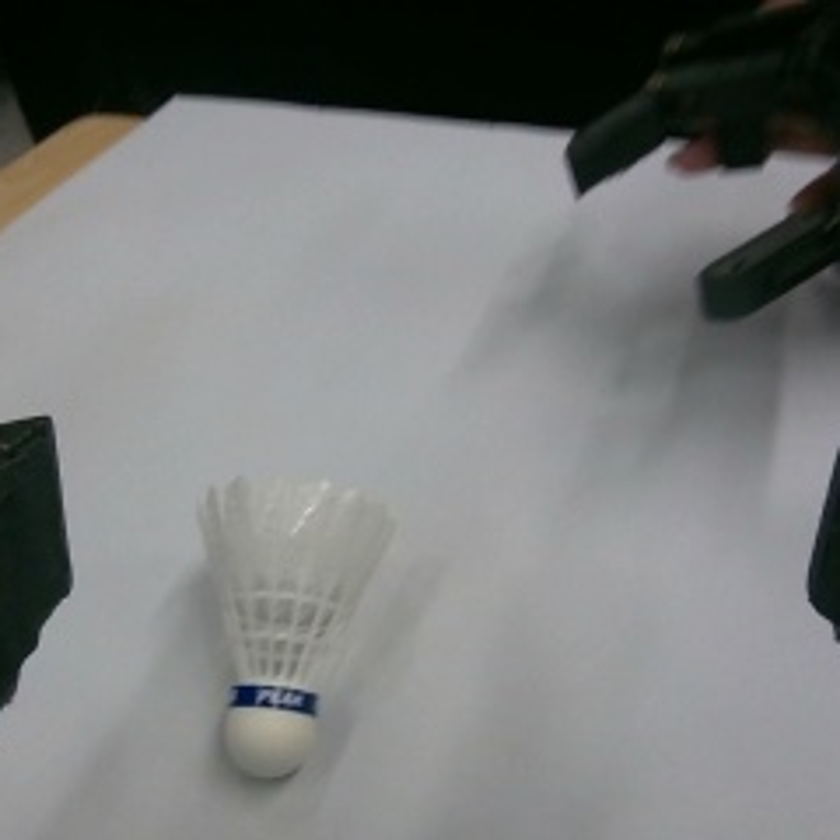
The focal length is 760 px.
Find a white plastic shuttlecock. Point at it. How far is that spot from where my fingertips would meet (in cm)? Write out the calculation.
Where the fingertips would meet: at (436, 464), depth ~ 11.2 cm
White plastic shuttlecock: at (299, 533), depth ~ 22.2 cm
Forward = object depth - fingertip depth = 22.2 - 11.2 = 11.0 cm
Right of the fingertips ~ -3.0 cm
Down from the fingertips ~ 2.7 cm
Straight-line distance = sqrt(forward**2 + right**2 + down**2) = sqrt(11.0**2 + (-3.0)**2 + 2.7**2) = 11.7 cm
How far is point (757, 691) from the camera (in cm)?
22.3
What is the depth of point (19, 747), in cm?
22.9
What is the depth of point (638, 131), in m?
0.29
